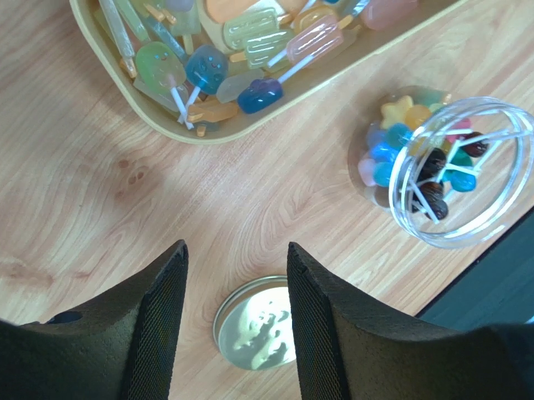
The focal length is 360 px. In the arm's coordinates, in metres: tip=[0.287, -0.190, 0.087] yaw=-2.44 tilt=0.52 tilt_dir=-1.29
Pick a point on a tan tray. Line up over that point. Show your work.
Tan tray: pixel (373, 42)
Going straight down, the gripper lands at: (208, 183)
Gap right in the picture ≈ 0.083 m
Gap up in the picture ≈ 0.080 m
Picture right, in the arm's axes = (cos(yaw), sin(yaw)) = (cos(-2.44), sin(-2.44)) = (-0.764, -0.645)
Picture up, in the arm's axes = (-sin(yaw), cos(yaw)) = (0.645, -0.764)
Move = gap right × picture right + gap up × picture up = 0.083 × (-0.764, -0.645) + 0.080 × (0.645, -0.764) = (-0.012, -0.115) m
Goal = tip + move = (0.287, -0.190) + (-0.012, -0.115) = (0.275, -0.305) m
Distance to move = √((-0.012)² + (-0.115)²) = 0.116 m
Lined up to begin with (within 0.02 m)? 0.116 ≥ 0.02, so no
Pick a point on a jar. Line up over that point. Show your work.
Jar: pixel (449, 165)
Going straight down, the gripper lands at: (208, 183)
Gap right in the picture ≈ 0.140 m
Gap up in the picture ≈ 0.014 m
Picture right, in the arm's axes = (cos(yaw), sin(yaw)) = (cos(-2.44), sin(-2.44)) = (-0.764, -0.645)
Picture up, in the arm's axes = (-sin(yaw), cos(yaw)) = (0.645, -0.764)
Move = gap right × picture right + gap up × picture up = 0.140 × (-0.764, -0.645) + 0.014 × (0.645, -0.764) = (-0.098, -0.101) m
Goal = tip + move = (0.287, -0.190) + (-0.098, -0.101) = (0.189, -0.291) m
Distance to move = √((-0.098)² + (-0.101)²) = 0.141 m
Lined up to begin with (within 0.02 m)? 0.141 ≥ 0.02, so no
